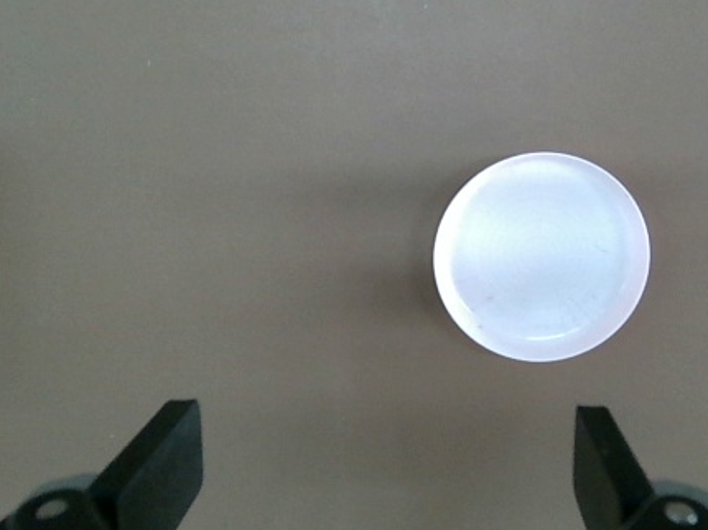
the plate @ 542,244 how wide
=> roughly 7.3 in
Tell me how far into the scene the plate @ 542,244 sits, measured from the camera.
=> roughly 22.2 in
